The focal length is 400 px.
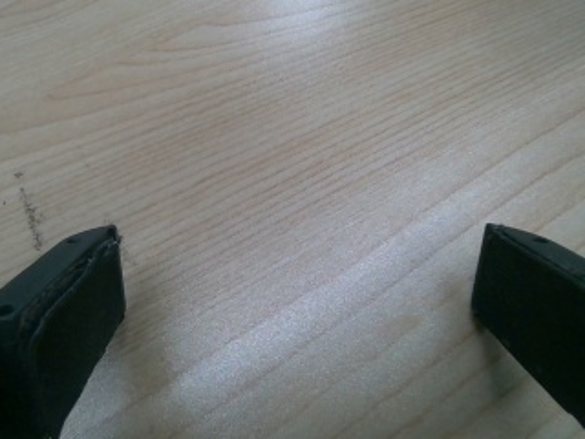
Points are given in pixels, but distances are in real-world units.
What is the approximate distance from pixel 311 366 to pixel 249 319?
1.9 centimetres

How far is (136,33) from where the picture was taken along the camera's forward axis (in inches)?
5.70

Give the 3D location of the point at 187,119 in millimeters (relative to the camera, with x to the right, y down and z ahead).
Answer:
(-35, -33, 128)

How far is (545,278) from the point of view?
0.073 m

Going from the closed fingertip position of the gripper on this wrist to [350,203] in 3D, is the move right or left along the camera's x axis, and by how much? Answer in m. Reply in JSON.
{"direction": "right", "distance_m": 0.018}

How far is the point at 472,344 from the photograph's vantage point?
100 mm

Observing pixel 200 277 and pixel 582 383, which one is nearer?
pixel 582 383

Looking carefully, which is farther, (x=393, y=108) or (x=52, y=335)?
(x=393, y=108)

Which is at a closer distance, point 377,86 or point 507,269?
point 507,269

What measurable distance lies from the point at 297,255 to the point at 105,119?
7.9 centimetres

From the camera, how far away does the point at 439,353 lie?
3.89 inches

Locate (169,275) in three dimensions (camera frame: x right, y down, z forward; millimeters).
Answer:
(-34, 15, 105)

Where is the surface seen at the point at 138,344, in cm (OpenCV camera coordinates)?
(-3.9, 3.2, 9.7)

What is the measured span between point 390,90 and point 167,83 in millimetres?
76

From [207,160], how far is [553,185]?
0.330 feet

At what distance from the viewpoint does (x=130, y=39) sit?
0.144m

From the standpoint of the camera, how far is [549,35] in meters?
0.146

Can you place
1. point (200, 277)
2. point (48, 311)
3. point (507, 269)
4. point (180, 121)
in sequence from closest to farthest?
point (48, 311), point (507, 269), point (200, 277), point (180, 121)

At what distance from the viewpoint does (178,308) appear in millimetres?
102

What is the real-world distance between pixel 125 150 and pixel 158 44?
4.8cm

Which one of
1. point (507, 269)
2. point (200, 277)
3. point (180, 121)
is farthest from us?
point (180, 121)

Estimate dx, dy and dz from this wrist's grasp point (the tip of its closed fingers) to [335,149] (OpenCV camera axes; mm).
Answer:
(14, -29, 10)

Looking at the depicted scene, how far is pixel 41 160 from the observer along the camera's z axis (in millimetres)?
120

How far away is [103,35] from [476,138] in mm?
137

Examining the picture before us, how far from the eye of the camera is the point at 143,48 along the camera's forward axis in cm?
14.2

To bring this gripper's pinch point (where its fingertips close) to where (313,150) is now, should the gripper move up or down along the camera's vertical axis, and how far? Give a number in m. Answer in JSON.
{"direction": "up", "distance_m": 0.029}

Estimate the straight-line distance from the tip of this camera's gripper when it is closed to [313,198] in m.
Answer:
0.016
